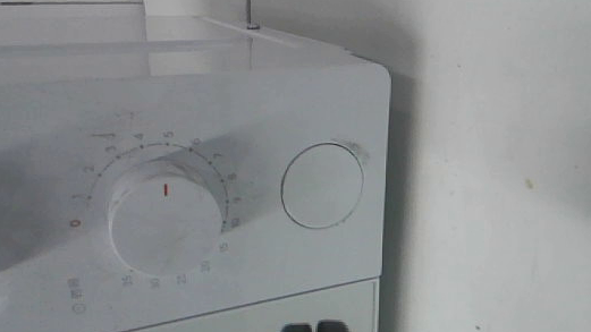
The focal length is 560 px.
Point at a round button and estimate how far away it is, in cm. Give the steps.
Pixel: (324, 185)
Edge pixels: (322, 143), (322, 228)
Size in pixels = 228 - 143 = 85 px
True size ~ 3.5 cm
Distance from the camera = focal length * true size / size in pixels = 560 * 3.5 / 85 = 23.1 cm
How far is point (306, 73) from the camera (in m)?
0.20
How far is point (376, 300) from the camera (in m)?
0.25
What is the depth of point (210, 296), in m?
0.22
